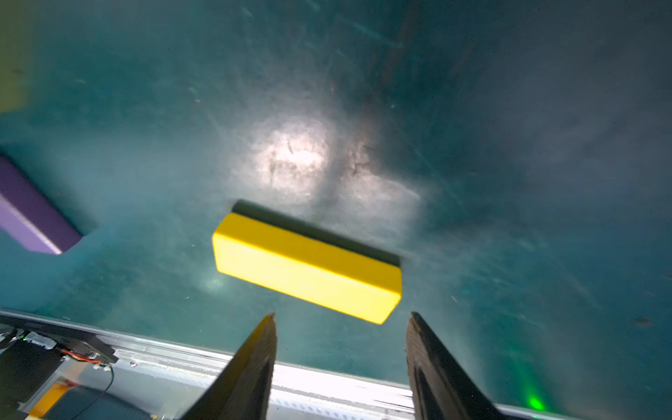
**Question:** Looking at the image, how far left or right of the fingertips is the loose block? Give it in millimetres. Roughly is fine.
**Answer:** left: 14

**Question:** Forward distance along the gripper's axis, fingertips to the loose block? Give it in millimetres. Roughly is fine.
**Answer:** 20

